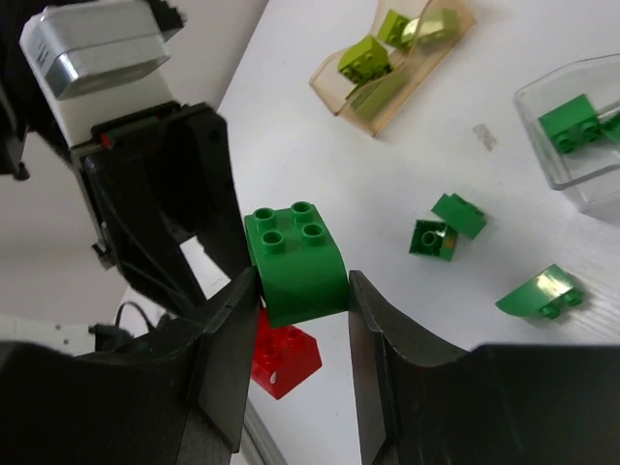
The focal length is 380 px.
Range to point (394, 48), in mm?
Roughly 440 mm.
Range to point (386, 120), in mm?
Roughly 420 mm.
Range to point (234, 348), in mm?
Roughly 100 mm.
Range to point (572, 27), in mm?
Roughly 309 mm.
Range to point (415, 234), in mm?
Roughly 338 mm.
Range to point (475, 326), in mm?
Roughly 303 mm.
